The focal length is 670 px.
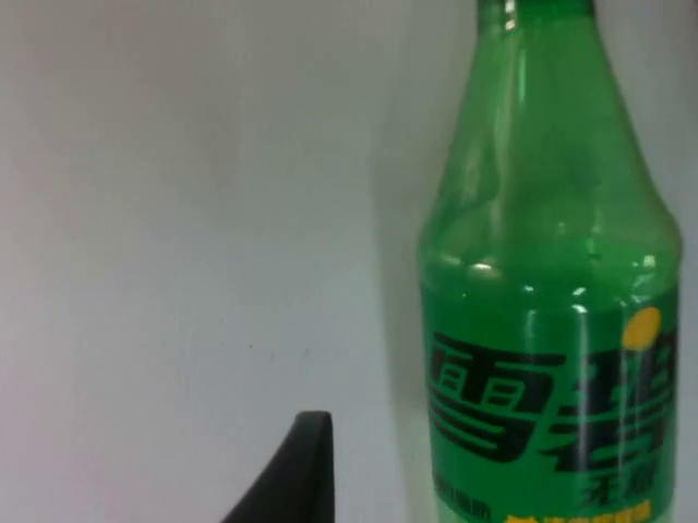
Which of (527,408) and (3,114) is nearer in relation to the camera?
(527,408)

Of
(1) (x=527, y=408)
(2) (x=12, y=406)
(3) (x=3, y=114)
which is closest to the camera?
(1) (x=527, y=408)

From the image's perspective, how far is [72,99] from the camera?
0.559 feet

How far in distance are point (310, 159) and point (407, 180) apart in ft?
0.091

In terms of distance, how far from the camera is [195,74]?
17.3cm

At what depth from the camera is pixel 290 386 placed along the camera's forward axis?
200 mm

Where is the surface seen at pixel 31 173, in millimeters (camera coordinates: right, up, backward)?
(-83, 26, -174)

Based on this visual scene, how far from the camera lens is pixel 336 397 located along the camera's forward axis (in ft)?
0.665

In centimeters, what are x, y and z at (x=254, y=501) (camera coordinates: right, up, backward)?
(-1.2, -2.9, -8.4)

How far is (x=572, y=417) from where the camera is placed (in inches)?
5.81

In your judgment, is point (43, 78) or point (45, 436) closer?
point (43, 78)

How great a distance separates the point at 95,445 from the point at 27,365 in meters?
0.030

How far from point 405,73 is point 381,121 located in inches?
0.55

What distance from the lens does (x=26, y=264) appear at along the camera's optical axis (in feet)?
0.589

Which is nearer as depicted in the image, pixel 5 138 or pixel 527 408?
pixel 527 408

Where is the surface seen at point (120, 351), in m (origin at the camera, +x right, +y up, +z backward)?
(-0.066, -0.022, -0.190)

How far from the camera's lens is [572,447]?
0.490 ft

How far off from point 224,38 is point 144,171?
4.0 cm

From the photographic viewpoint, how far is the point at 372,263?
0.632ft

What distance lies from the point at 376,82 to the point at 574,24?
0.051 meters

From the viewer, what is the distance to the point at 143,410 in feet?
0.641

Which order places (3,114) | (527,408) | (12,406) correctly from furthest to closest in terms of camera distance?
1. (12,406)
2. (3,114)
3. (527,408)

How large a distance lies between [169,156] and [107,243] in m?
0.029
